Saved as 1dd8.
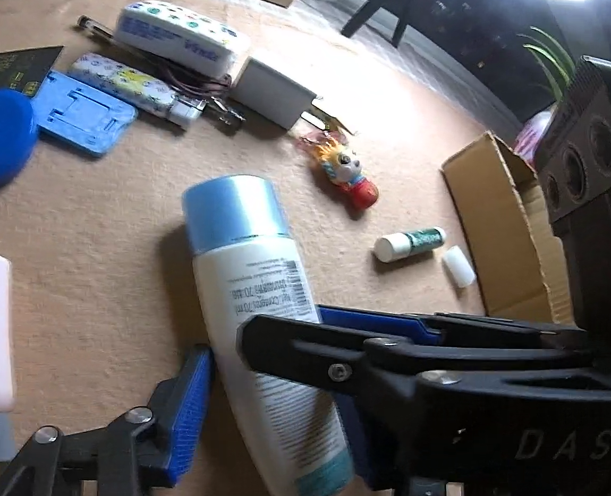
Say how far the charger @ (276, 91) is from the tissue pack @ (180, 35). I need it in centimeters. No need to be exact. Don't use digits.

Seven centimetres

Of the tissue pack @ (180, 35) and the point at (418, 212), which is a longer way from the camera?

The point at (418, 212)

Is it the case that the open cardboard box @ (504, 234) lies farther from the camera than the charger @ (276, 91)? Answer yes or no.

Yes

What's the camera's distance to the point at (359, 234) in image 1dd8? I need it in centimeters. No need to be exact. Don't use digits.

Twenty centimetres

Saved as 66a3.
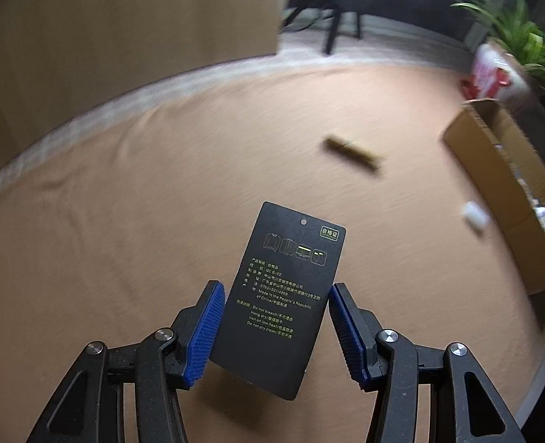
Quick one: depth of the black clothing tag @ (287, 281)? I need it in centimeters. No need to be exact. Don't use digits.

Twelve centimetres

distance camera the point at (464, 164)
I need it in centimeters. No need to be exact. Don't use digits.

Twenty-four centimetres

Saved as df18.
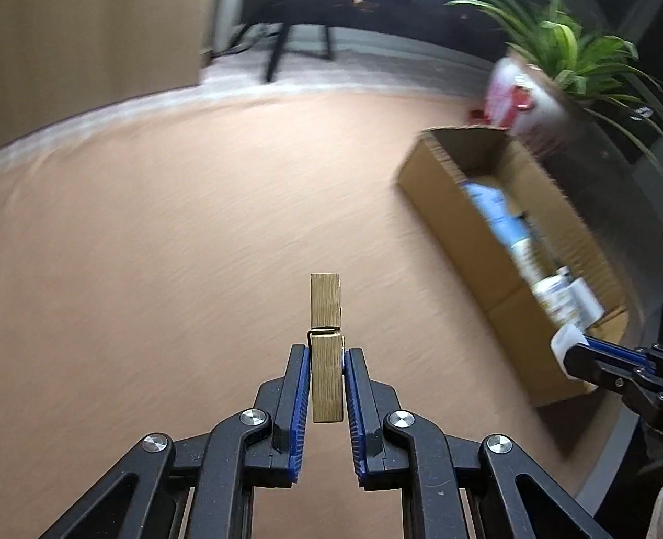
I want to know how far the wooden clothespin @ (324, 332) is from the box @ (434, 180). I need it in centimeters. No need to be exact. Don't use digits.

Nineteen centimetres

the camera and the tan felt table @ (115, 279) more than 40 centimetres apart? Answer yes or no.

No

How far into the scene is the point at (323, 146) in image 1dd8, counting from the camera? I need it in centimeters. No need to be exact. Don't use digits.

Twenty centimetres

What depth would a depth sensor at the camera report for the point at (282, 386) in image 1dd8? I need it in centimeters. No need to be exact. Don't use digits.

Eleven centimetres

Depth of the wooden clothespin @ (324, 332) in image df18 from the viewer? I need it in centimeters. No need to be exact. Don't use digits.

Twelve centimetres

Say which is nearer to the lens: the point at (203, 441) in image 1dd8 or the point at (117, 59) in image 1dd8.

The point at (203, 441) in image 1dd8

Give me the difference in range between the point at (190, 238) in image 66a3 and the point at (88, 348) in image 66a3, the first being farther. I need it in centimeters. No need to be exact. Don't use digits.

Twelve centimetres

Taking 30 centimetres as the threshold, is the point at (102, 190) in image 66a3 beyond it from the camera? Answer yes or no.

No

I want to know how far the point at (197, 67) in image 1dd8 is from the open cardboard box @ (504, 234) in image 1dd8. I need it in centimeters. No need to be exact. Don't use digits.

Twenty-six centimetres

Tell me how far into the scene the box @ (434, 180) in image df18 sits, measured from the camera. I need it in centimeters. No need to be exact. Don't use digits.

Twenty-six centimetres

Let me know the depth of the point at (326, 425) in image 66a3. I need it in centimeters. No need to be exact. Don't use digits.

Thirteen centimetres

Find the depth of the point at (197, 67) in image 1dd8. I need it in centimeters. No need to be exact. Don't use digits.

Sixteen centimetres

